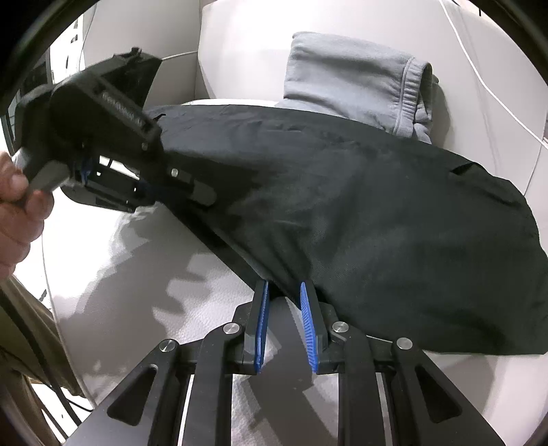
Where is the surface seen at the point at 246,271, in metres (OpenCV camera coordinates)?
(-0.025, 0.028, 0.157)

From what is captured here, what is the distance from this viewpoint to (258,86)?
0.510 m

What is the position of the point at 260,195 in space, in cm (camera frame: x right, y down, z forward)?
(-1.7, -3.6, 19.5)

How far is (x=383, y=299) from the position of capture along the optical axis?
0.128 meters

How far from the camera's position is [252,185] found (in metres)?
0.205

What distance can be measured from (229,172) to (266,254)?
0.369ft

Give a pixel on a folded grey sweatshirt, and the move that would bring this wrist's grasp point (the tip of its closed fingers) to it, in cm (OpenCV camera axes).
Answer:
(359,82), offset (15.6, -33.0, 18.3)

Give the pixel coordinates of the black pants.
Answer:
(359, 212)

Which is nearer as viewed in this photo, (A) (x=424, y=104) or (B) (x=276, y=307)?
(B) (x=276, y=307)

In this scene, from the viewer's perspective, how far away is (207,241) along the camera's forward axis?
17.3 centimetres

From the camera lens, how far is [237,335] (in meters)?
0.076

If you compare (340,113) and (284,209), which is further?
(340,113)

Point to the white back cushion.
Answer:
[239, 44]

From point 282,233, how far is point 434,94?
0.453 m

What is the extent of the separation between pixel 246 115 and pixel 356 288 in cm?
33.7

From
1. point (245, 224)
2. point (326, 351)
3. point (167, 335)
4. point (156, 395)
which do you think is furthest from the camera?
point (245, 224)

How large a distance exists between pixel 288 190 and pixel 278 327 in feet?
0.400

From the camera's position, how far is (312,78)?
36.0cm

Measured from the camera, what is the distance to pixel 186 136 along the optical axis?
0.288 meters

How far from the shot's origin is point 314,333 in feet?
0.260
